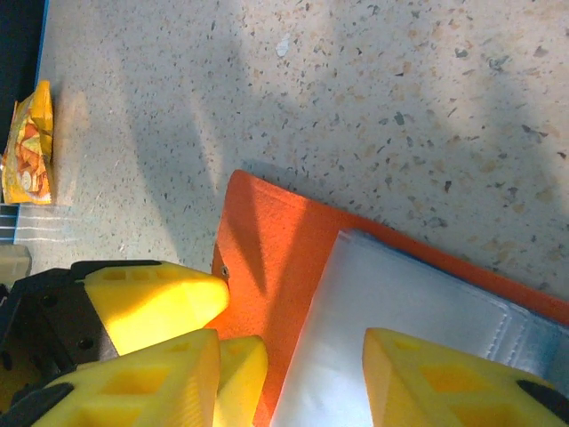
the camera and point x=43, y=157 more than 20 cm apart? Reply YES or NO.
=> YES
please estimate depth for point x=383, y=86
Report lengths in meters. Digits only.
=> 0.126
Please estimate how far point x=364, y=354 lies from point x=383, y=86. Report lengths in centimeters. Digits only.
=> 9.2
